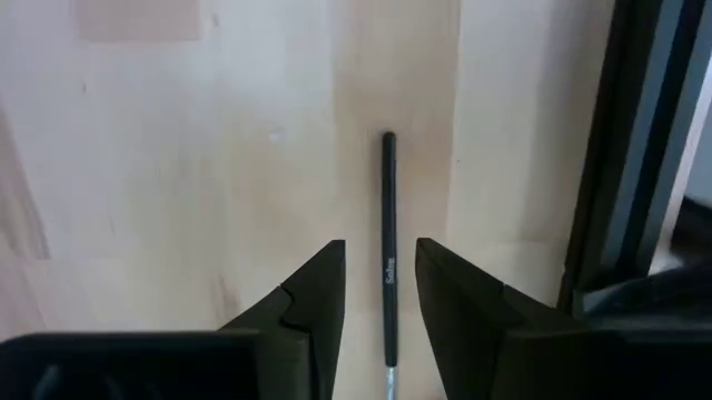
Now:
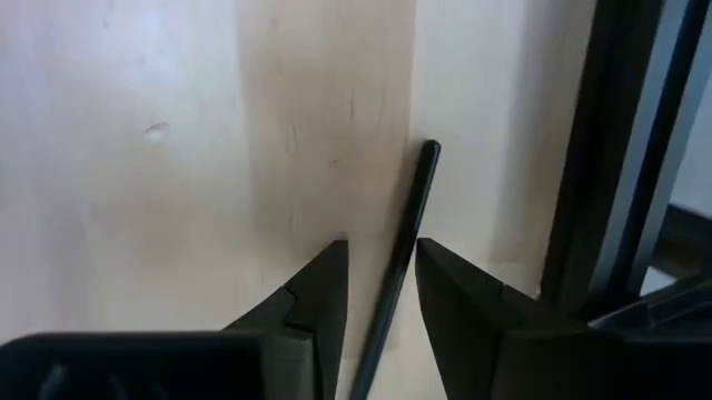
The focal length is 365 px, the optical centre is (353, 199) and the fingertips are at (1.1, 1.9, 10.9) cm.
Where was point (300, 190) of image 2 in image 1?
[373, 180]
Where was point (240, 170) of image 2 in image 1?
[331, 165]
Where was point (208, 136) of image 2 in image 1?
[309, 137]
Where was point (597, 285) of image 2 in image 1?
[608, 260]
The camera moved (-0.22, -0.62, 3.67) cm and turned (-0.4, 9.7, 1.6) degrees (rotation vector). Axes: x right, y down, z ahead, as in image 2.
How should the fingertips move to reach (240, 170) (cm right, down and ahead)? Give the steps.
Match in image 1: (331, 165)
Lens distortion: small
Without the rotation = (331, 165) rotated by (0.4, -9.7, -1.6) degrees = (267, 163)
Shift in x = 267 - 240 = 27 px
Pixels from centre = 267 - 353 = -86 px
Depth = (focal length * move right - pixels from centre * move ahead) / shift = (365 * (-0.22) - (-86) * 3.67) / 27 = (-80.3 - (-315.62)) / 27 = 235.32 / 27 = 8.7 cm
Right of the camera = (x - centre x) * depth / focal length = (240 - 353) * 8.7 / 365 = -2.7 cm
Down from the camera = (y - centre y) * depth / focal length = (170 - 199) * 8.7 / 365 = -0.7 cm
From the fingertips = (right, down, depth) - fingertips = (-2.7, -0.7, 8.7) - (1.1, 1.9, 10.9) = (-3.8, -2.6, -2.2) cm
Would closing now pinch that exact spot? no
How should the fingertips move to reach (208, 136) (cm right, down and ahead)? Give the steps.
Match in image 1: (309, 137)
Lens distortion: small
Without the rotation = (309, 137) rotated by (0.4, -9.7, -1.6) degrees = (242, 134)
Shift in x = 242 - 208 = 34 px
Pixels from centre = 242 - 353 = -111 px
Depth = (focal length * move right - pixels from centre * move ahead) / shift = (365 * (-0.22) - (-111) * 3.67) / 34 = (-80.3 - (-407.37)) / 34 = 327.07 / 34 = 9.6 cm
Right of the camera = (x - centre x) * depth / focal length = (208 - 353) * 9.6 / 365 = -3.8 cm
Down from the camera = (y - centre y) * depth / focal length = (136 - 199) * 9.6 / 365 = -1.7 cm
From the fingertips = (right, down, depth) - fingertips = (-3.8, -1.7, 9.6) - (1.1, 1.9, 10.9) = (-4.9, -3.6, -1.3) cm
Would closing now pinch that exact spot? no
